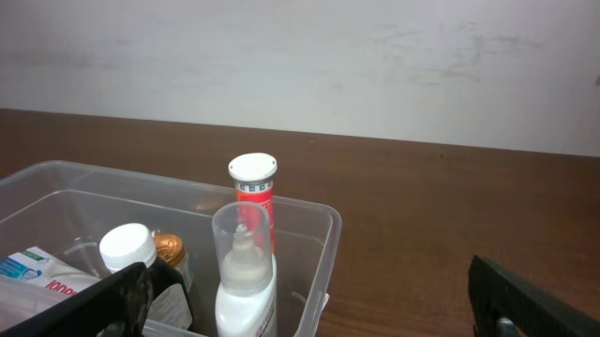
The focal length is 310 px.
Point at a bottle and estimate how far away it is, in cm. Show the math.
Position in the image: (247, 299)
Opposite edges: (219, 270), (275, 268)
Span in pixels = sqrt((275 - 219)**2 + (270 - 268)**2) = 56 px
Actual span ~ 3.2 cm
Distance from the camera = focal length * actual span / span in pixels = 310 * 3.2 / 56 = 17.7 cm
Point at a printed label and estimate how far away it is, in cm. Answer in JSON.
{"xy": [170, 313], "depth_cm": 22.4}
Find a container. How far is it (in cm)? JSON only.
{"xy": [69, 200], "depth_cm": 33.0}
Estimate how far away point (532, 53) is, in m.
0.487
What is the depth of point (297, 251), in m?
0.272
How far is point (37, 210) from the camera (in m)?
0.310
